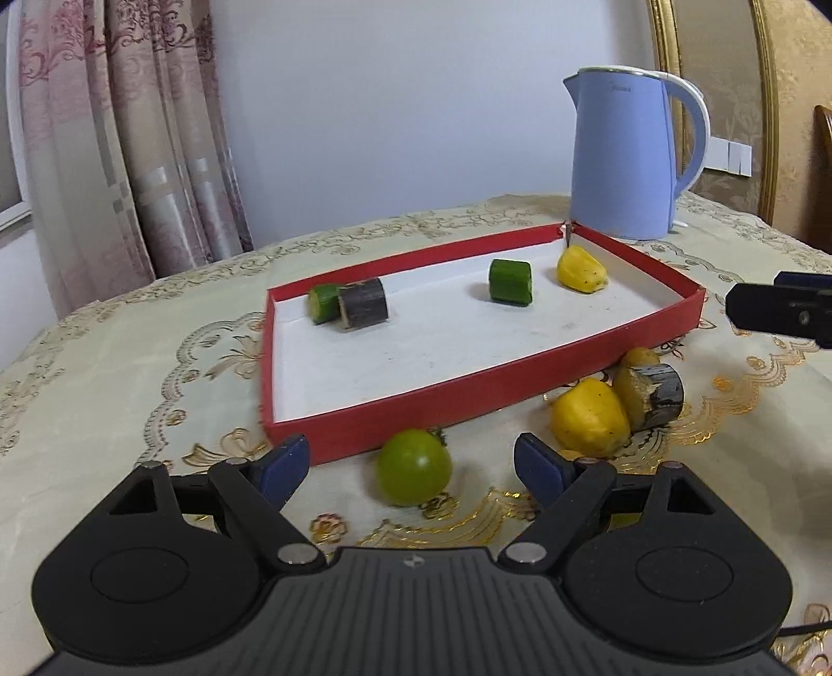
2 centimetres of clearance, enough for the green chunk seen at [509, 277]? no
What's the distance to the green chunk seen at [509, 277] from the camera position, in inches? 11.7
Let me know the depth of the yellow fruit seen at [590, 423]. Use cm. 17.3
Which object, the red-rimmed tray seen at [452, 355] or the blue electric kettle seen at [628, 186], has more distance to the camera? blue electric kettle
